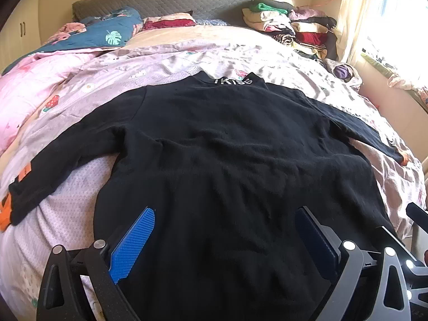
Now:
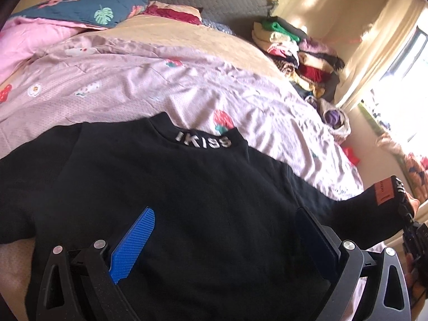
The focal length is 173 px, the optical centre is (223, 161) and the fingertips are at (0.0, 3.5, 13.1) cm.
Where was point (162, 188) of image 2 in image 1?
[215, 103]
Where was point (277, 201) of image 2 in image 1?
[296, 106]
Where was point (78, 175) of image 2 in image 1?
[154, 106]
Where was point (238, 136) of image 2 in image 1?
[256, 77]
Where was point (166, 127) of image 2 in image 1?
[206, 78]
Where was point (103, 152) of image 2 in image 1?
[168, 94]
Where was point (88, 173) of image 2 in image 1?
[162, 104]
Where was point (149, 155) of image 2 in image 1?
[201, 90]
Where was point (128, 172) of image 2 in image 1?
[190, 99]
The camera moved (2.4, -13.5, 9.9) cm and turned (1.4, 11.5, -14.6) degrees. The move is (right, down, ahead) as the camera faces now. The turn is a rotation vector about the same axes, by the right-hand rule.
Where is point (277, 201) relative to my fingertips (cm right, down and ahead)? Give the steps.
Match in image 1: (296, 106)
Lens distortion: too large to triangulate
Depth by eye ~ 25.4 cm
Right of the camera ~ 8.3 cm
Down from the camera ~ 6.3 cm
From the fingertips = (right, down, depth) - fingertips = (8.3, 6.3, 25.4) - (0.0, 3.5, 13.1) = (8.3, 2.8, 12.3) cm
Would the fingertips close on that exact spot? no
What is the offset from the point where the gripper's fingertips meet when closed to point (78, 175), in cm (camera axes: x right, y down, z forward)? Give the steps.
Match in image 1: (154, 106)
Lens distortion: too large to triangulate
Depth by eye ~ 14.4 cm
Right of the camera ~ -16.5 cm
Down from the camera ~ 1.6 cm
From the fingertips = (right, down, depth) - fingertips = (-16.5, 1.6, 14.4) - (0.0, 3.5, 13.1) = (-16.5, -1.9, 1.3) cm
Would the fingertips close on that exact spot? no
